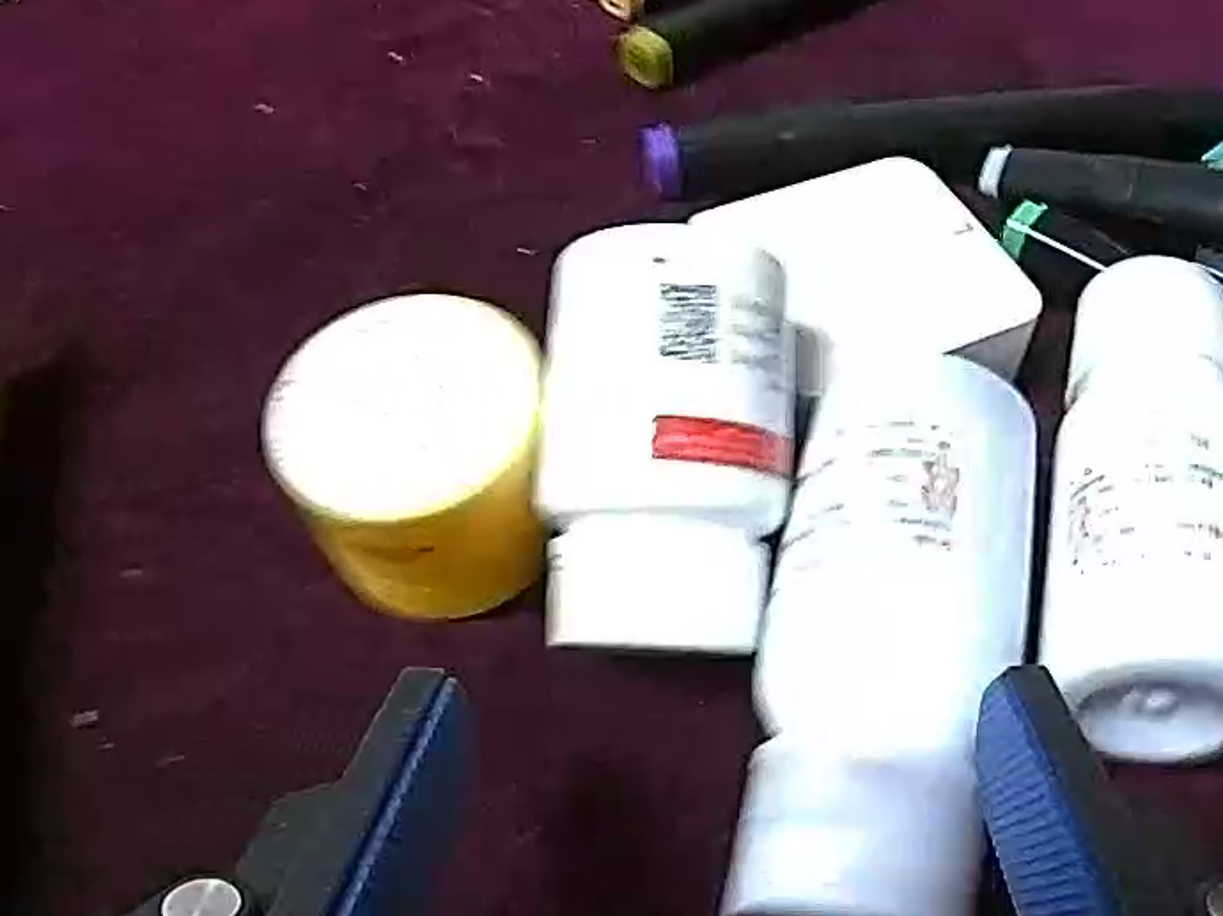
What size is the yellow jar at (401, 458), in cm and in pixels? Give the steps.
Real size ≈ 4.9 cm
Opposite edges: (400, 296), (403, 619)
Apparent size = √((403 − 400)² + (619 − 296)²) = 323 px
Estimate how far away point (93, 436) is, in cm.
18.5
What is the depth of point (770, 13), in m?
0.258
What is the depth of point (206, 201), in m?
0.228
